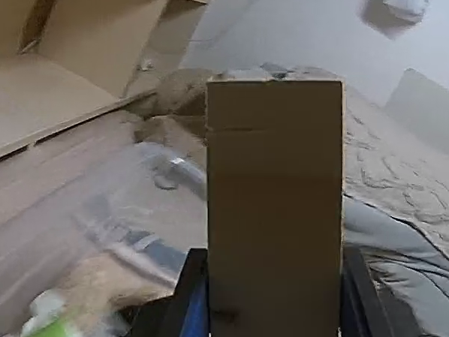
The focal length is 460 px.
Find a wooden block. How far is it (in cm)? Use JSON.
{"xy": [272, 133], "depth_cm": 10.0}
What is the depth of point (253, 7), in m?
1.229
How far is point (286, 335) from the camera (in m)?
0.099
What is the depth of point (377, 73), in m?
1.240
